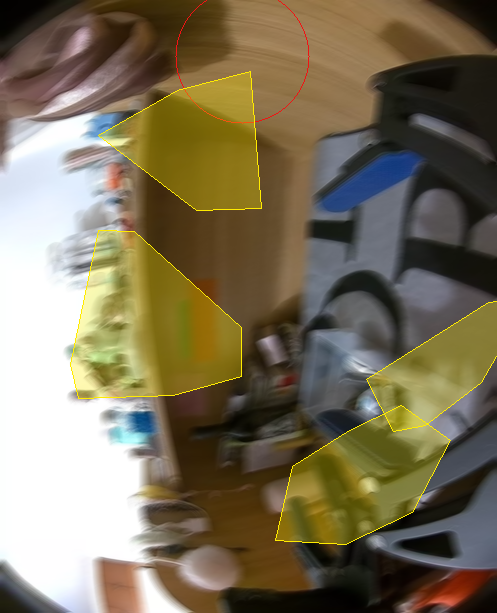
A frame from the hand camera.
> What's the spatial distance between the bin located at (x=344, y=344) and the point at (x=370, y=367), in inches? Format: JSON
{"value_in": 3.3}
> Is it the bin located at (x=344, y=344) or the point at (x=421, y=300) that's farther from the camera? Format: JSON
{"value": "bin located at (x=344, y=344)"}
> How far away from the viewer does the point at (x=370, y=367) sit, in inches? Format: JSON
{"value_in": 10.3}
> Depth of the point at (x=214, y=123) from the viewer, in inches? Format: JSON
{"value_in": 12.7}
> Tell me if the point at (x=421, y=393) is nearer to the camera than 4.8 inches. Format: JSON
{"value": false}
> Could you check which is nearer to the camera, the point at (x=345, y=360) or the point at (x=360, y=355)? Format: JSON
{"value": "point at (x=360, y=355)"}
